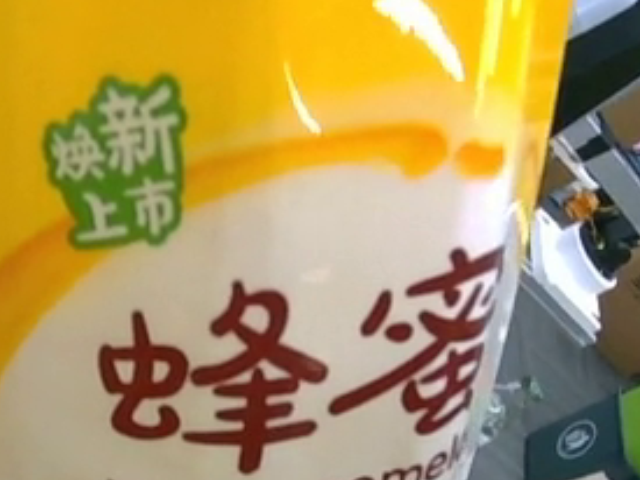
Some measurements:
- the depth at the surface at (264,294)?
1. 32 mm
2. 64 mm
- 2.
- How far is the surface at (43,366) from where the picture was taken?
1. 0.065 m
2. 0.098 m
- 1.
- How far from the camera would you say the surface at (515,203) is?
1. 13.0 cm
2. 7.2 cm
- 2.
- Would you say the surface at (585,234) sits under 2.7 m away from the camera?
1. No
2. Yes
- 2.
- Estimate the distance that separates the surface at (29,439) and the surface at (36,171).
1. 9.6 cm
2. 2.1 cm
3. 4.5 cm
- 2.
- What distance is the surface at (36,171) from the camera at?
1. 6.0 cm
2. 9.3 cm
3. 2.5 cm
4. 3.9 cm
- 1.
